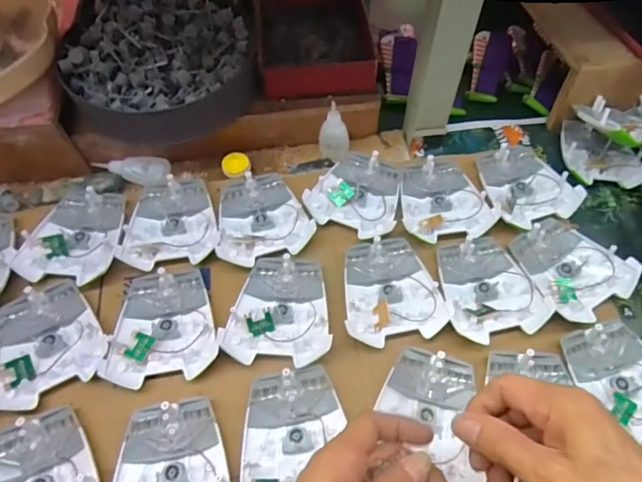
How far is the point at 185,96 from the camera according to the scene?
0.49 metres

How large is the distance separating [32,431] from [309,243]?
29.0 cm

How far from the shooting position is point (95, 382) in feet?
1.40

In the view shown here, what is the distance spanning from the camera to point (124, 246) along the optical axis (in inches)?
18.88

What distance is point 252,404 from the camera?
40.3cm

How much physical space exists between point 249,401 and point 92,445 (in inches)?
5.33

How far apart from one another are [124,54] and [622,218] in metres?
0.59

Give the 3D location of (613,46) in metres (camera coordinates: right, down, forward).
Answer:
(0.347, -0.230, 0.522)

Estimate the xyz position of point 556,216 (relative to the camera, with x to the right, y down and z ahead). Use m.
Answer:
(0.261, -0.027, 0.492)

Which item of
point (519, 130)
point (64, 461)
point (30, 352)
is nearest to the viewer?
point (64, 461)

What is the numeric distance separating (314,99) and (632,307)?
0.41m

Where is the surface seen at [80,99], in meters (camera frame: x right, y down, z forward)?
(-0.245, -0.145, 0.482)

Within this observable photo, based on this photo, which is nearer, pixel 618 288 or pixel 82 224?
pixel 618 288

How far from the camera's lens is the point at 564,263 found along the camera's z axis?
467mm

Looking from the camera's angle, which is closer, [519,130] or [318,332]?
[318,332]

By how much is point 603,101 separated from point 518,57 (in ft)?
0.49

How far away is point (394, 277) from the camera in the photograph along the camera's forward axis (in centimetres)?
46.9

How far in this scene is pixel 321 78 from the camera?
1.732 ft

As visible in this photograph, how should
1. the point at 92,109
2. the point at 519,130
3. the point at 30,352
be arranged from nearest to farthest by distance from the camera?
1. the point at 30,352
2. the point at 92,109
3. the point at 519,130

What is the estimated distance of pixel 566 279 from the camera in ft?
1.50

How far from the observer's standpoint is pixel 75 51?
1.672ft

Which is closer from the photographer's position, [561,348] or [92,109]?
[561,348]

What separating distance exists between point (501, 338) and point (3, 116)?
542mm
